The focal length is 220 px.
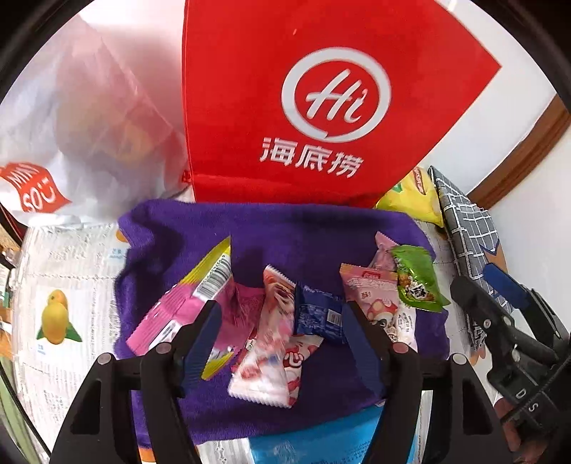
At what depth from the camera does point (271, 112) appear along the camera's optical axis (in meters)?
0.143

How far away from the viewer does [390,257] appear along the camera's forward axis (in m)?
0.232

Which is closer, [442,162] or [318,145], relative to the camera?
[318,145]

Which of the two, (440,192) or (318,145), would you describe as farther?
(440,192)

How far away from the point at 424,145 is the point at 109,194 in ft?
0.983

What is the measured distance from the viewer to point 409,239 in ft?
0.866

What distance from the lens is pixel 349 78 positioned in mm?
114

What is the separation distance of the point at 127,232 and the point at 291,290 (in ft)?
0.530

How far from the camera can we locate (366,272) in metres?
0.215

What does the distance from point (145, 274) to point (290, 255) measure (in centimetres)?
14.7

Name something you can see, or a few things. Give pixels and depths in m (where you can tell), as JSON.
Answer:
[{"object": "purple towel", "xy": [285, 235], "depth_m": 0.240}, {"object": "small blue packet", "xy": [319, 313], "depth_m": 0.193}, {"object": "pink bear-print packet", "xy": [269, 351], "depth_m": 0.164}, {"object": "white plastic bag", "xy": [81, 142]}]

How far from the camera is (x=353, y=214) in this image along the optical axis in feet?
0.807

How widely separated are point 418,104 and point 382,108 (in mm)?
34

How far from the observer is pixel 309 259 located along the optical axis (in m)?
0.238

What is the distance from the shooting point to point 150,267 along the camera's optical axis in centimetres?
17.1

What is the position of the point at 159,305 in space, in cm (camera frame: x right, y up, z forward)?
(-8.0, -3.8, 12.5)

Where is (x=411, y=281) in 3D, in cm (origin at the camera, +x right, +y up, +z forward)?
(14.2, -3.7, 20.9)

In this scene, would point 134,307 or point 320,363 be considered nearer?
point 134,307
